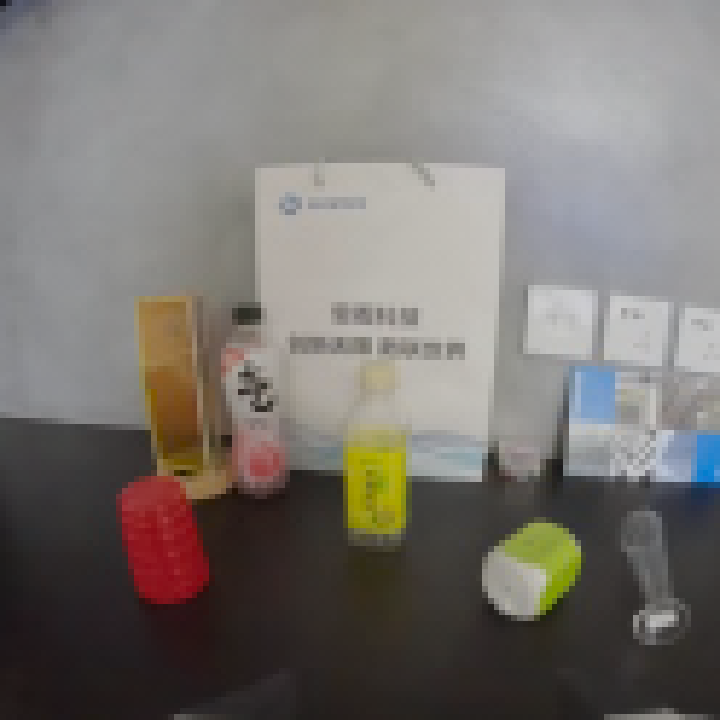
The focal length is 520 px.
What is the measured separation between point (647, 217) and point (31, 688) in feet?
2.575

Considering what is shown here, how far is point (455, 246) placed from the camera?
19.68 inches

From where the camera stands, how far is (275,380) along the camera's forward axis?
512mm

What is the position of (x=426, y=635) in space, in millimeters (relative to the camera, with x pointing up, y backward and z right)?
(-201, -331, 46)

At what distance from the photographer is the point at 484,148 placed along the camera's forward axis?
0.563 meters

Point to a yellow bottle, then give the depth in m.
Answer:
(374, 479), 0.425 m

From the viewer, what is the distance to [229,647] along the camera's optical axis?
12.70 inches

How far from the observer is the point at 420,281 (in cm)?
51.5

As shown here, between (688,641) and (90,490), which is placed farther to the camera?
(90,490)

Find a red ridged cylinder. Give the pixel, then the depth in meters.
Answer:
(165, 537), 0.357 meters

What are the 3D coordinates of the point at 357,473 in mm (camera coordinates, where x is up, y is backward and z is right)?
(-97, -428, -3)

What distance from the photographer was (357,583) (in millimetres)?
395

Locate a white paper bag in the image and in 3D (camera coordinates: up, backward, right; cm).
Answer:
(380, 316), at (4.6, -53.1, 2.0)

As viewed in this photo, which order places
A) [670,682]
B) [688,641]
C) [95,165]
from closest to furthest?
[670,682] < [688,641] < [95,165]

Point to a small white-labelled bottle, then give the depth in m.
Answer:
[258,420], 0.519 m

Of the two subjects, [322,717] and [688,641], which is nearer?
[322,717]

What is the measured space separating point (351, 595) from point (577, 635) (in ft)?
0.607

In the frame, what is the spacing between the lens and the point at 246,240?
0.646 m

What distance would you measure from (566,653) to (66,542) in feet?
1.587

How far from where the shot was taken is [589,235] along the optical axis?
0.561 m

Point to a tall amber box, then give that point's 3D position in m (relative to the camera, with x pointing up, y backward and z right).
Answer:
[171, 391], at (-0.029, -0.529, -0.207)

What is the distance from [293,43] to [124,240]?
364 mm

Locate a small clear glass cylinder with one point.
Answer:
(653, 577)
